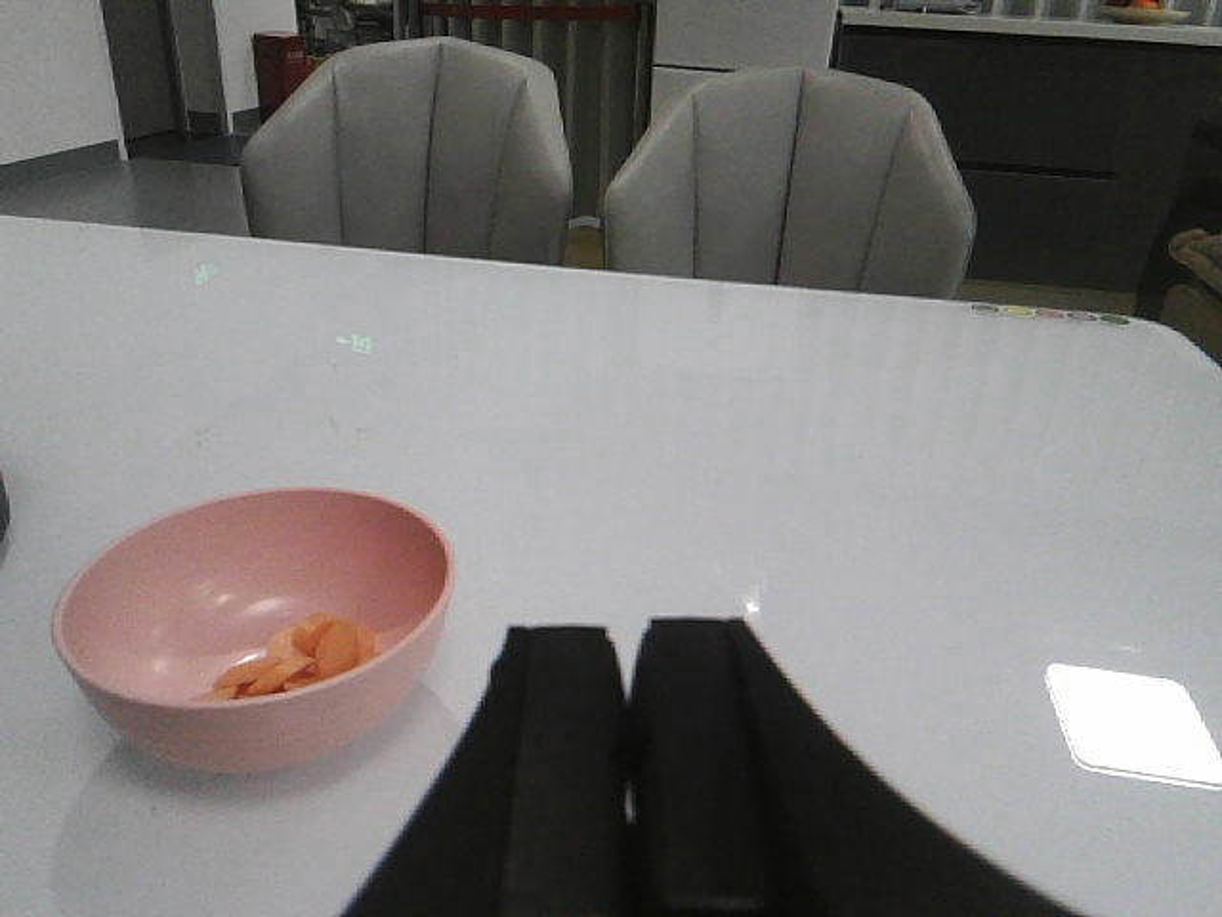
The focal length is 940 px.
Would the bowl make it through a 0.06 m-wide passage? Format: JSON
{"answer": false}

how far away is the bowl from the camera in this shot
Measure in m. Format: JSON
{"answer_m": 0.372}

